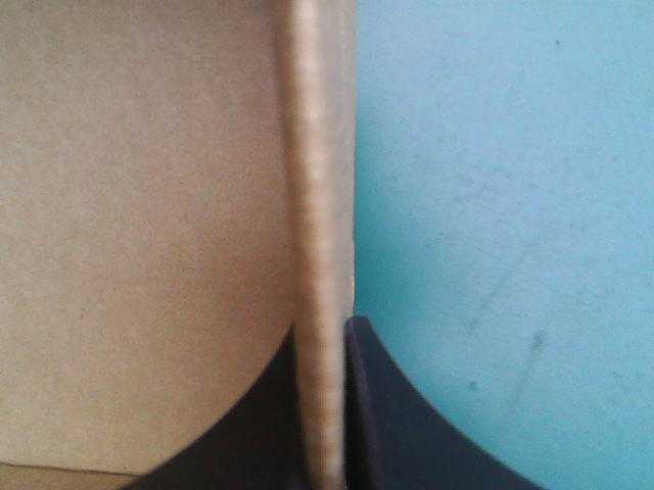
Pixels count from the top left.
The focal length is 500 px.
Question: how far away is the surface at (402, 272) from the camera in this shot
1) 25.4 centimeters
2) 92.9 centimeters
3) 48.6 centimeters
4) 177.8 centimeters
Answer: 1

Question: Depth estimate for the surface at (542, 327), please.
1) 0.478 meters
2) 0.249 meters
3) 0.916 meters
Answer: 2

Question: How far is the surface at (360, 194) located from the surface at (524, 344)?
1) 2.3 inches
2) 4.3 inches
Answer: 2

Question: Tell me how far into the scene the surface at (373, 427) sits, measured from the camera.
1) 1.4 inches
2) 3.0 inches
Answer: 2

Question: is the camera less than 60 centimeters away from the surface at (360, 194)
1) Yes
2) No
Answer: 1

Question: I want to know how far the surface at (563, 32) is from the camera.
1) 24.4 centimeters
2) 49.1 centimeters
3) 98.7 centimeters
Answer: 1

